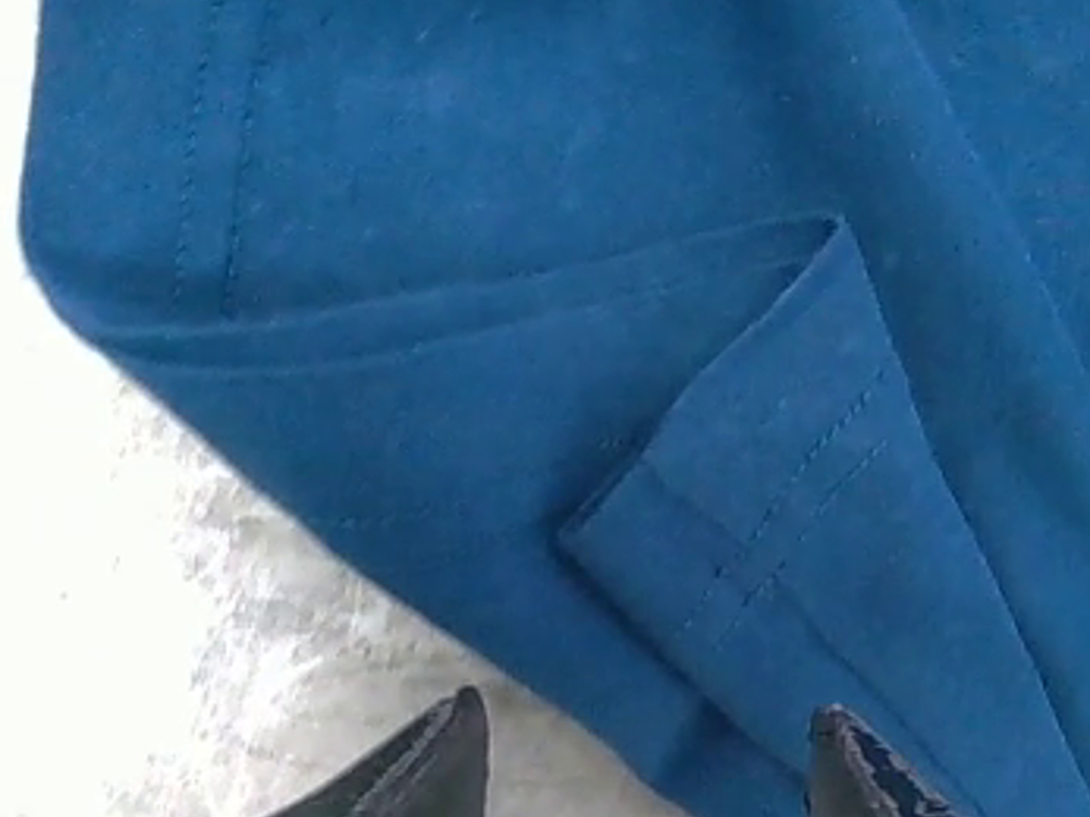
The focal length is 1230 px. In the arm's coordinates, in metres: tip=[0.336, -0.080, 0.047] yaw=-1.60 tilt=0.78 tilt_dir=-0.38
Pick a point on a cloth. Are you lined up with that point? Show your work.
Cloth: pixel (1016, 293)
Where the gripper would land if lowered straight down: (593, 682)
Error right in the image ≈ 0.058 m
Error up in the image ≈ 0.055 m
Image right, in the arm's axes = (cos(yaw), sin(yaw)) = (cos(-1.60), sin(-1.60)) = (-0.029, -1.000)
Image up, in the arm's axes = (-sin(yaw), cos(yaw)) = (1.000, -0.029)
Move = error right × image right + error up × image up = 0.058 × (-0.029, -1.000) + 0.055 × (1.000, -0.029) = (0.053, -0.060) m
New position = tip + move = (0.336, -0.080) + (0.053, -0.060) = (0.389, -0.140) m
Length of the move = √(0.053² + (-0.060)²) = 0.080 m
Lined up (within 0.02 m)? 0.080 ≥ 0.02, so no
